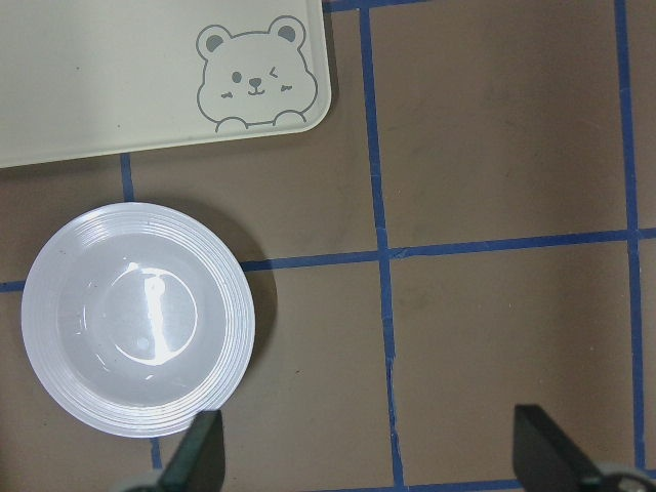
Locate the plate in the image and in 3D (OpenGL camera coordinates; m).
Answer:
(135, 319), at (-0.195, -0.074, -0.479)

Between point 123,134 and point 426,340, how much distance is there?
0.36m

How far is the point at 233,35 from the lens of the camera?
45.4cm

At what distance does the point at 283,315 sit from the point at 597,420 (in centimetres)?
33.0

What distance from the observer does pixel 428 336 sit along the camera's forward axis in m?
0.47

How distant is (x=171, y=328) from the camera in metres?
0.48

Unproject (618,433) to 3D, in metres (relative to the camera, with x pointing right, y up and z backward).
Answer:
(0.288, -0.187, -0.474)

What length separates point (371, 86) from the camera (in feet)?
1.49

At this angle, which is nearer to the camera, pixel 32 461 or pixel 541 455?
pixel 541 455

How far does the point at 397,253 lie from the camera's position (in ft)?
1.53

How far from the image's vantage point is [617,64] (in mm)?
444

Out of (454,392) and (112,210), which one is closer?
(112,210)

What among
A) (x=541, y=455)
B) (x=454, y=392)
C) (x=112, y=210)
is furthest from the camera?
(x=454, y=392)

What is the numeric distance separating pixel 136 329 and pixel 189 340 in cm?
5.4

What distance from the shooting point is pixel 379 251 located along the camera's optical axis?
0.47m

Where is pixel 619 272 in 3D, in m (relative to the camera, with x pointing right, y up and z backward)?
(0.280, -0.025, -0.460)

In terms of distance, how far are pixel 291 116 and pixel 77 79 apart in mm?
213

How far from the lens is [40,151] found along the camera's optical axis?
0.47m
